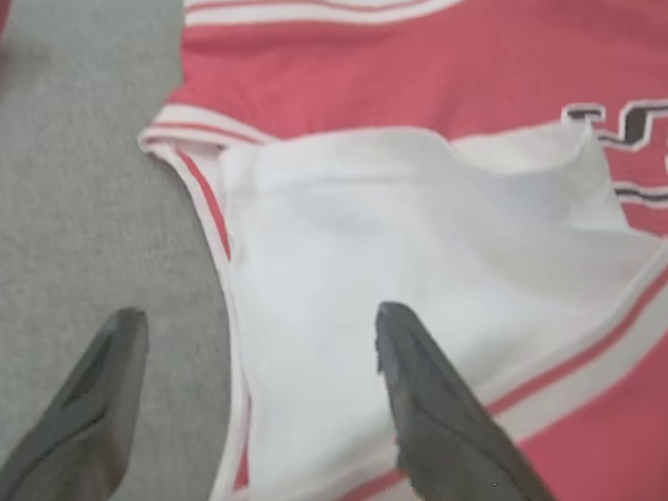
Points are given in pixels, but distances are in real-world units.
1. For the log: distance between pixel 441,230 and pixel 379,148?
1.4in
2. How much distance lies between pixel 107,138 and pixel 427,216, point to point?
4.5in
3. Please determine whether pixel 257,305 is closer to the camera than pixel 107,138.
yes
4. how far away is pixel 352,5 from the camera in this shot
10.3in
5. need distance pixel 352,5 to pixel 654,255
6.4in
